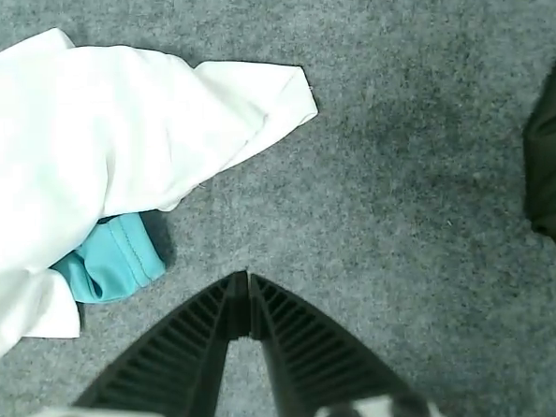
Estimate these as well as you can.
Question: Can you tell me which is farther away, the teal shirt at (110, 270) or the point at (78, 411)?
Answer: The teal shirt at (110, 270) is further away.

Question: Give me the range from the camera to the point at (35, 146).
Answer: Estimated at 22.0 cm.

Question: How far does the crumpled white shirt at (107, 146) lie from the point of view of this shot?
Answer: Somewhere near 22.5 cm.

